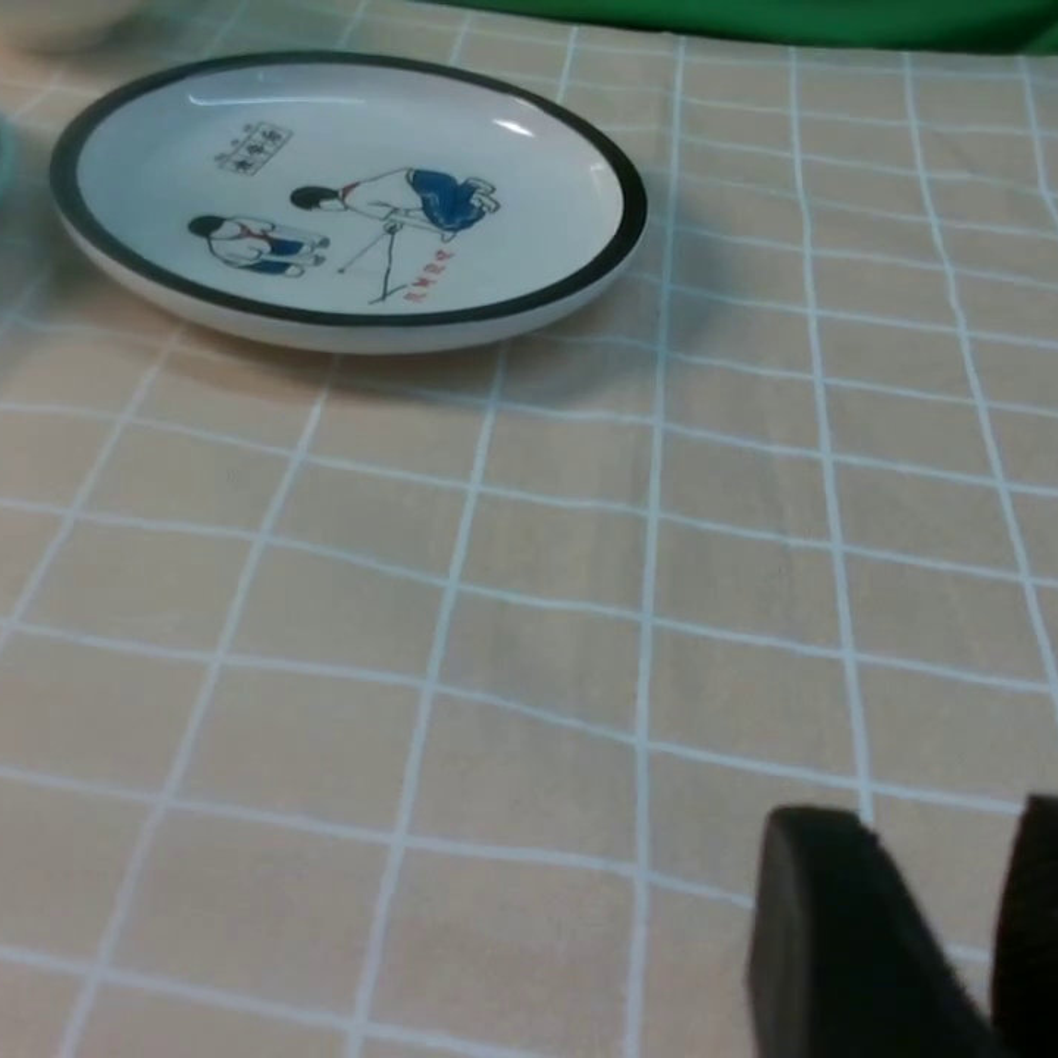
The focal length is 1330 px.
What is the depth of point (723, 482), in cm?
37.2
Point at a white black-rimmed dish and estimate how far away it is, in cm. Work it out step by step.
Pixel: (344, 203)
Edge pixels: (50, 178), (644, 229)
Apparent size = sqrt((644 - 50)^2 + (229 - 178)^2) = 596 px
Real size: about 19.0 cm
Distance = focal length * real size / apparent size = 1330 * 19.0 / 596 = 42.4 cm
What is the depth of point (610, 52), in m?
0.598
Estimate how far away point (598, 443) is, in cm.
38.1
